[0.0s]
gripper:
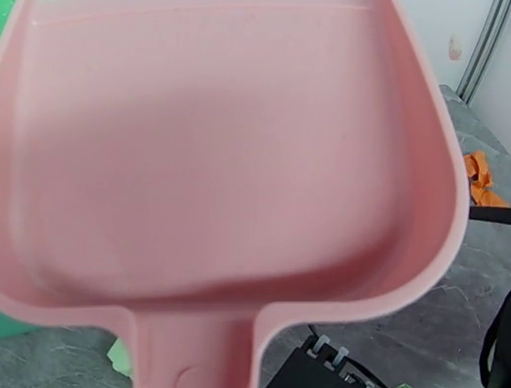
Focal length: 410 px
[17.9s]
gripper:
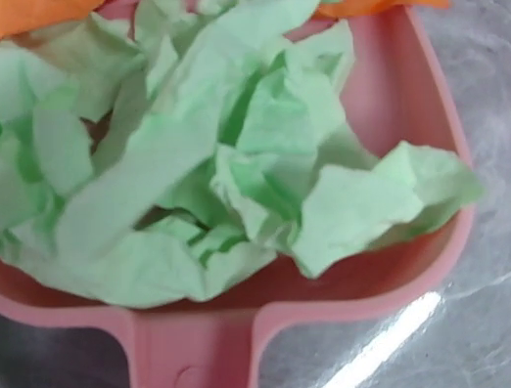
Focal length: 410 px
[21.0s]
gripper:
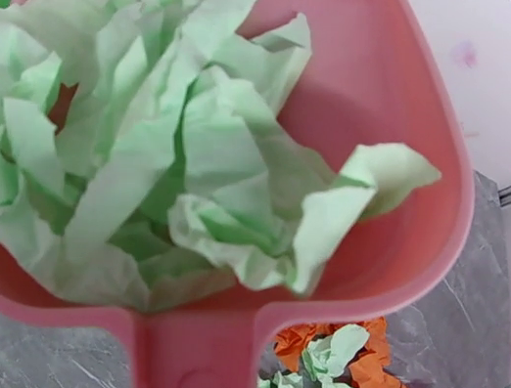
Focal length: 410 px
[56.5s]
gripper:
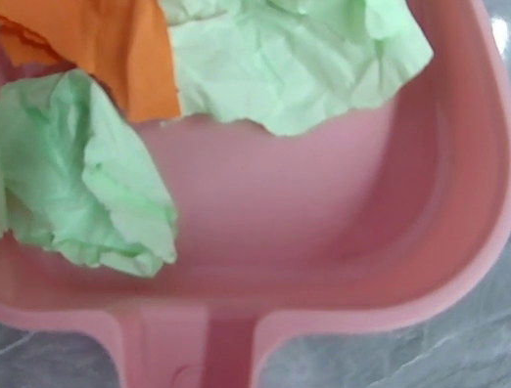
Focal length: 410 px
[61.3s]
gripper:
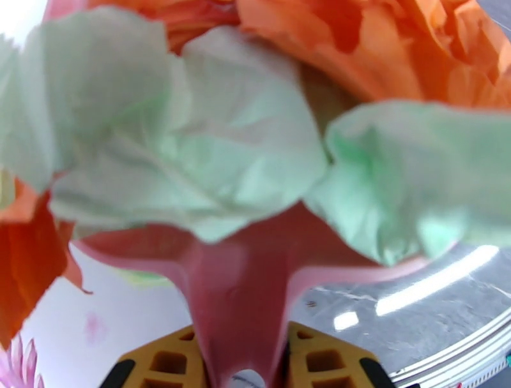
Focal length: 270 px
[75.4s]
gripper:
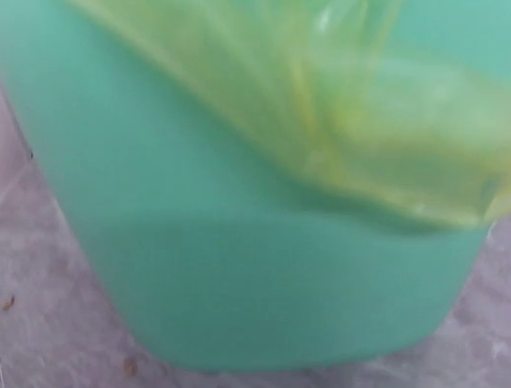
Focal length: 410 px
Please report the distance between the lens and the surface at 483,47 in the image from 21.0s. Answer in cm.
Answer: It's roughly 47.9 cm from the lens.
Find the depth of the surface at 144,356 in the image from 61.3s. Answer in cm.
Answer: Its depth is about 6.4 cm.
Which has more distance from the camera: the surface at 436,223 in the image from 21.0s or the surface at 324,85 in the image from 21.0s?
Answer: The more distant is the surface at 324,85 in the image from 21.0s.
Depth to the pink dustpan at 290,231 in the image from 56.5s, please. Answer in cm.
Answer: The camera is 10.0 cm from the pink dustpan at 290,231 in the image from 56.5s.
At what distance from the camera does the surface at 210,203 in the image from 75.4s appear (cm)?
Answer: Somewhere near 10.2 cm.
